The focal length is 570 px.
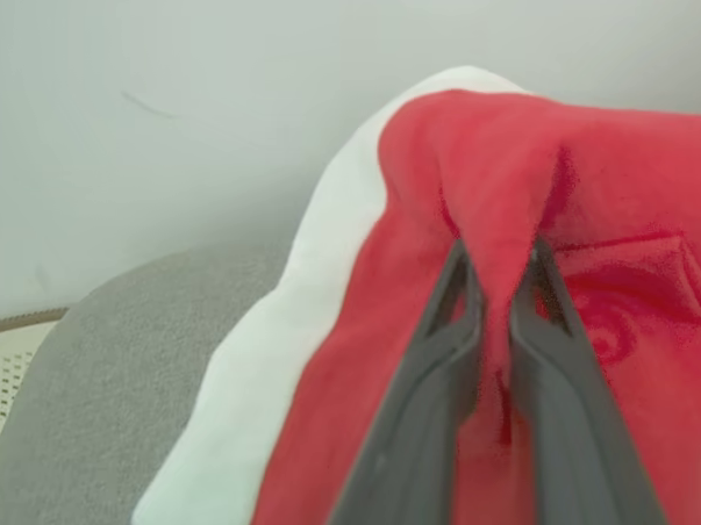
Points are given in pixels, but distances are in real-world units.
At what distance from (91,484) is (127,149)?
247 mm

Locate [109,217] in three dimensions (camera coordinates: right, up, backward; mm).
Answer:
(-190, 38, -509)

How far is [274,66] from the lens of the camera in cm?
39.5

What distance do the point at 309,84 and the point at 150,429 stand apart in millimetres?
236

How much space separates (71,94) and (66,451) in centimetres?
23.4

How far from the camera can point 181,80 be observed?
40.6 centimetres

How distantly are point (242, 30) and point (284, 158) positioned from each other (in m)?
0.110

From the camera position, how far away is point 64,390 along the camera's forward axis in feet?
1.121

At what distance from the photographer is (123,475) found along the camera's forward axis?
0.291m

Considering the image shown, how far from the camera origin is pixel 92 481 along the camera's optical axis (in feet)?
0.974

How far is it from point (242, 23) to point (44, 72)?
0.134m

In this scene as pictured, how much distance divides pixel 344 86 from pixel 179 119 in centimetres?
12.0

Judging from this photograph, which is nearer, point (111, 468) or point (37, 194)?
point (111, 468)

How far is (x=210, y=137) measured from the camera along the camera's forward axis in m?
0.444

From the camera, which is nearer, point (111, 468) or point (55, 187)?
point (111, 468)

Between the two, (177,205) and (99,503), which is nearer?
(99,503)

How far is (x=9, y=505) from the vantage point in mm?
308

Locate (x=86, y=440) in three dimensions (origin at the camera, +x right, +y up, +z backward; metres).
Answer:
(-0.123, -0.084, -0.313)

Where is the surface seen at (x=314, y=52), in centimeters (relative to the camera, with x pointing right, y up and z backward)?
(-2.5, 14.2, -38.6)

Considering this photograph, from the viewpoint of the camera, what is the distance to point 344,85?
1.327 feet

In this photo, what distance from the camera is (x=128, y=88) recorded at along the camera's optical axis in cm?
41.2
